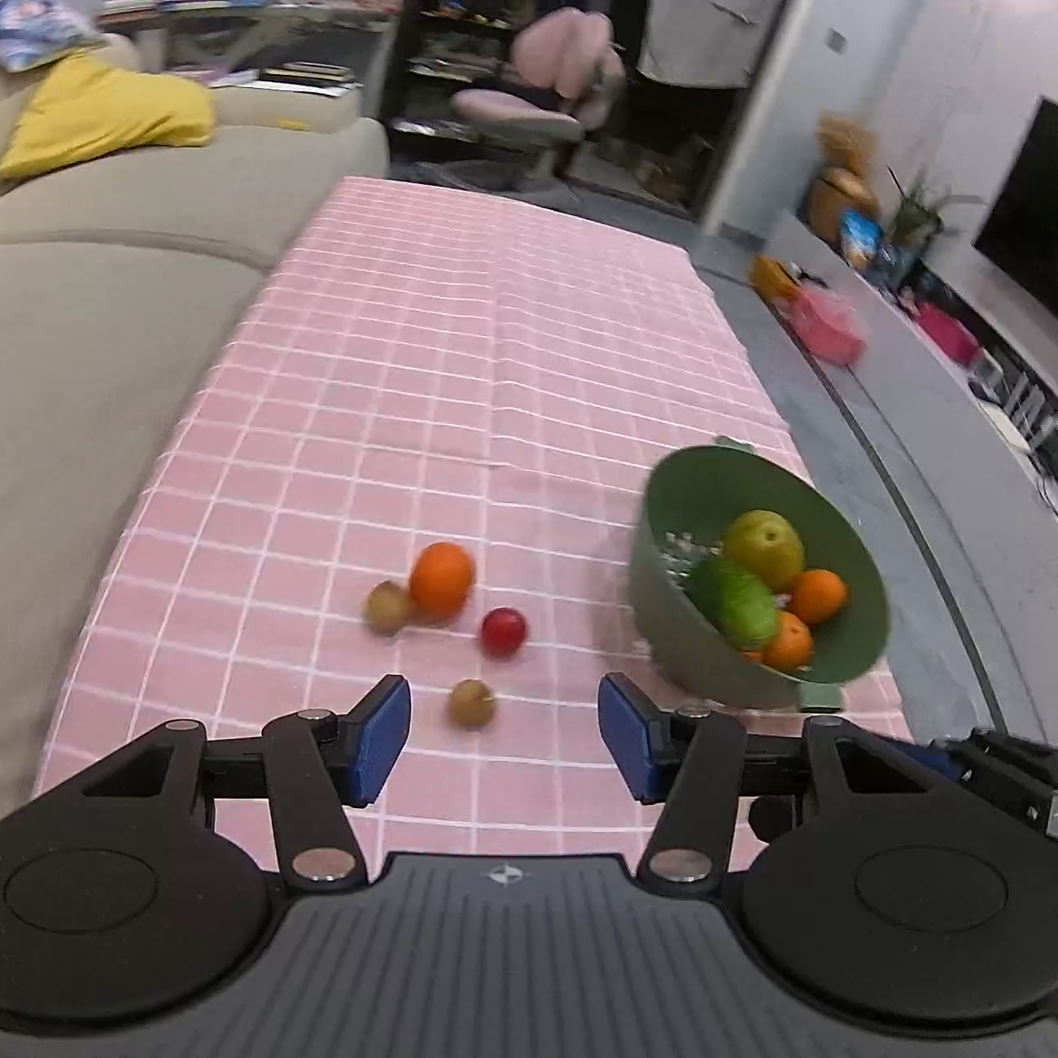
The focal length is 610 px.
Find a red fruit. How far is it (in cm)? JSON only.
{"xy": [504, 631], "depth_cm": 34.3}
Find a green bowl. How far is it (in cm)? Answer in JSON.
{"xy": [673, 522], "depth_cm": 44.3}
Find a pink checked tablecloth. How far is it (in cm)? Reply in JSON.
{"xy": [486, 351], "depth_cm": 57.4}
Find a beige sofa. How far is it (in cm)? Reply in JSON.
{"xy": [14, 343], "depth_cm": 42.3}
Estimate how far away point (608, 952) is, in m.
0.045
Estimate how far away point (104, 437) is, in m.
0.394
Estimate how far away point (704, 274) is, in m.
2.195
